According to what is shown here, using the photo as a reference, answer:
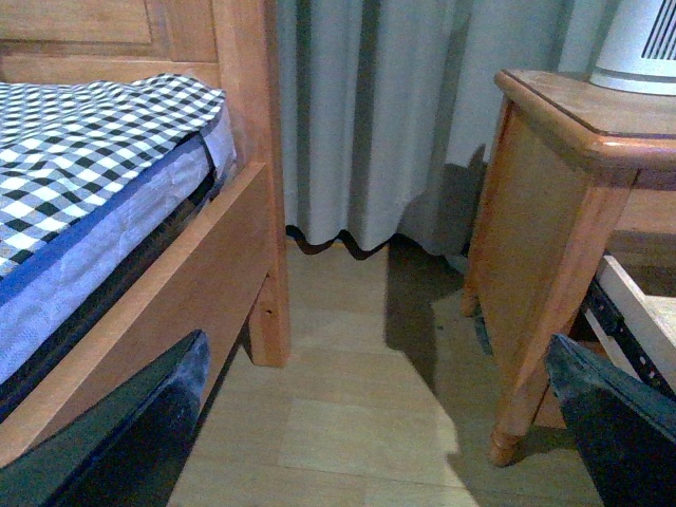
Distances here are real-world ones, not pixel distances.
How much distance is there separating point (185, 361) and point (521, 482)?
65.1 cm

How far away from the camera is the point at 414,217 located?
41.46 inches

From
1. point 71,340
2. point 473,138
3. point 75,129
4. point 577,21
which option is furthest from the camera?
point 473,138

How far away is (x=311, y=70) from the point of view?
2.742 feet

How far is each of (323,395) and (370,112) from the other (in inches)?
22.46

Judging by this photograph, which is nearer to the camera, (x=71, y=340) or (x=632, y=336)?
(x=71, y=340)

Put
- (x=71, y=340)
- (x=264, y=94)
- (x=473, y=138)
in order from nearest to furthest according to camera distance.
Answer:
(x=71, y=340) → (x=264, y=94) → (x=473, y=138)

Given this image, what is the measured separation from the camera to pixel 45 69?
0.538 metres

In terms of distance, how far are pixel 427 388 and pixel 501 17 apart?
67.3 cm

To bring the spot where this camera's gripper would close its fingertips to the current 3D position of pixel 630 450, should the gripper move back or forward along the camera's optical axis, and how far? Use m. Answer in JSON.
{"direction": "back", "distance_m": 0.025}

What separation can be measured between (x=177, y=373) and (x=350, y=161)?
93.8 centimetres

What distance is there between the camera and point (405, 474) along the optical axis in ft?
1.961

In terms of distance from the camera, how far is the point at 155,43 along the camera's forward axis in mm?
497

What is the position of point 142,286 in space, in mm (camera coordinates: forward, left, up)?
(309, 144, -20)

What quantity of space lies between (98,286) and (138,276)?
1.71 inches

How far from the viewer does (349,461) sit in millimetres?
613

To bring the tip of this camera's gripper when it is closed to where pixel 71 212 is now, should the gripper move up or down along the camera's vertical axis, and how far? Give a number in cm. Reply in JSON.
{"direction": "up", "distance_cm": 5.0}

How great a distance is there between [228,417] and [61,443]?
2.168 feet

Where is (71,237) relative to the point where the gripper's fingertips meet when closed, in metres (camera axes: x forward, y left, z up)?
(0.157, 0.173, 0.035)

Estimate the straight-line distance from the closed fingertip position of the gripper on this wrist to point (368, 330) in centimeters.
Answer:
77.4

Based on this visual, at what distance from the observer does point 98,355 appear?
0.822 feet

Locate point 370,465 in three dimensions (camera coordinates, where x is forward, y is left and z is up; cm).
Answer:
(60.9, -4.7, -29.8)

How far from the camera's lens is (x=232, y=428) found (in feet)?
2.150

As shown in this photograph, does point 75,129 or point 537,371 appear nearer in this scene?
point 75,129

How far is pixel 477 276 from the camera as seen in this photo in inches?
28.26

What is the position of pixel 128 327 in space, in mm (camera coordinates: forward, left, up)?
(273, 136, -45)

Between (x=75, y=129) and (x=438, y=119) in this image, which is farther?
(x=438, y=119)
